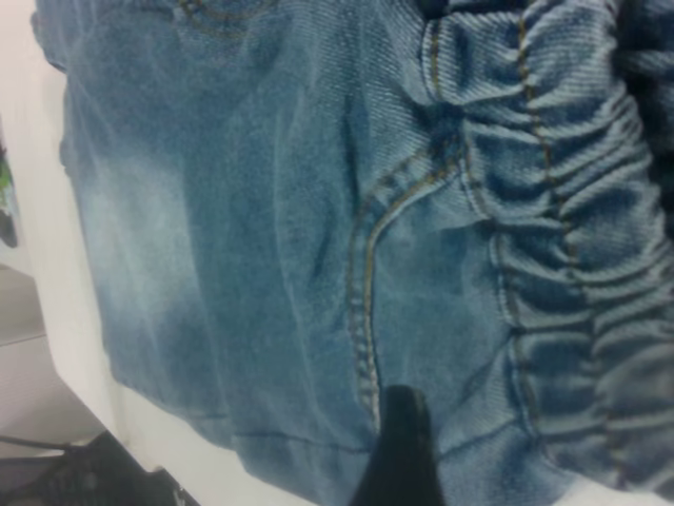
Where along the depth axis is the surface at x=17, y=358, counting from the camera? -> 2.47 metres
What's the range from the camera to the surface at x=66, y=455? -> 2.23 metres
How far does the camera sit from the surface at x=87, y=460? -> 2.22 metres
Which sits closer to the camera, the surface at x=74, y=367 or the surface at x=23, y=307, in this frame? -> The surface at x=74, y=367
